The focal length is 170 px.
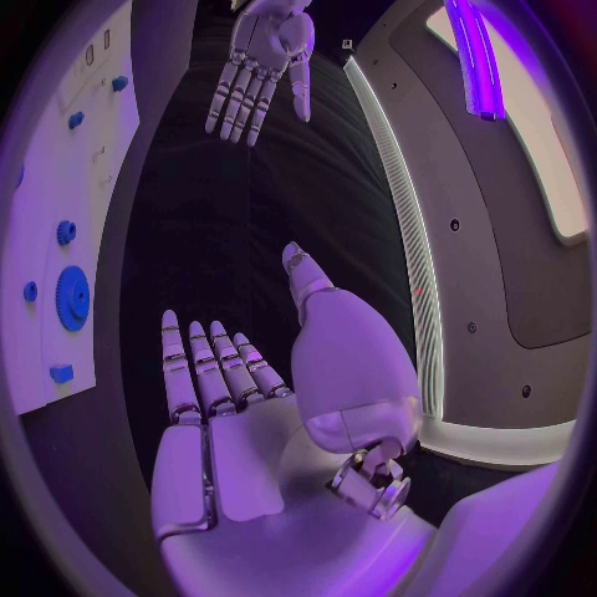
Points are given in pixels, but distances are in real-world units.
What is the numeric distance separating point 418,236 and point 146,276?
1.625 meters

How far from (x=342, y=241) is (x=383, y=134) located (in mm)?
1368

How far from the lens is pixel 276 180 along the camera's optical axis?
67.5 centimetres

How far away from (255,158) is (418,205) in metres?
1.270

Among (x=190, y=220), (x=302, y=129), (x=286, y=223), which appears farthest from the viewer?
(x=302, y=129)

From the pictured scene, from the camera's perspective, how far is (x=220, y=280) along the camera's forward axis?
0.513m

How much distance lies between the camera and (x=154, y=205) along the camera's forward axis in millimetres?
420

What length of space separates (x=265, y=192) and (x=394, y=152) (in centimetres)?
141.5

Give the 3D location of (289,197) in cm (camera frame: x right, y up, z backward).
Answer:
(-2.0, 36.2, -69.2)

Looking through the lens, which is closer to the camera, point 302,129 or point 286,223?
point 286,223

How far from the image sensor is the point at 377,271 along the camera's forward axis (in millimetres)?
904

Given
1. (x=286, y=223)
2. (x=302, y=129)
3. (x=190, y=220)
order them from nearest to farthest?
(x=190, y=220) < (x=286, y=223) < (x=302, y=129)

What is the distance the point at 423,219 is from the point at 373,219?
1.760 feet

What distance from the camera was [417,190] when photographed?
3.516 feet

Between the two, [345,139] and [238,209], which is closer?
[238,209]

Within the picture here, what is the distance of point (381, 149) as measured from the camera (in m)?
1.281

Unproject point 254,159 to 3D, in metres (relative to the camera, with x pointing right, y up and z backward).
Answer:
(-0.175, 0.496, -0.637)

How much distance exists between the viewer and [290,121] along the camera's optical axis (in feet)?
2.649

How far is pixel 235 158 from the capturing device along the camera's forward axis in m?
0.592

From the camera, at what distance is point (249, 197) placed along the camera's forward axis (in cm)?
60.1

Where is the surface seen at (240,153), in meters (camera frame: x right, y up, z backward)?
(-0.232, 0.509, -0.607)

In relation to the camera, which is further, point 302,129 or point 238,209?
point 302,129

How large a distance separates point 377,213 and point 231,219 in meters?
0.960
